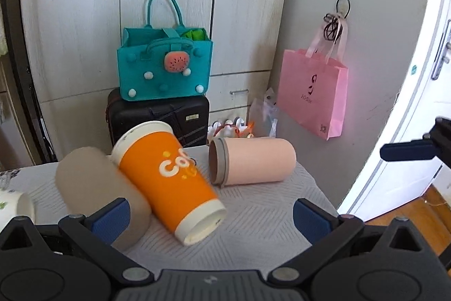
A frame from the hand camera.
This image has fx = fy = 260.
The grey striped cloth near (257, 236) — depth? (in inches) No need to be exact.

~11 in

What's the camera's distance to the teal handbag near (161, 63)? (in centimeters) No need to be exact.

~72 cm

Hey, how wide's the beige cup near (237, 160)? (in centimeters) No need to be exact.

~6 cm

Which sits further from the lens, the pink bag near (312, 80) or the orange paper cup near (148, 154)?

the pink bag

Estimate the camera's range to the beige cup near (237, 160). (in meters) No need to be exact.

~0.31 m

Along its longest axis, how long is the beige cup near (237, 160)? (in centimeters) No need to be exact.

~12 cm

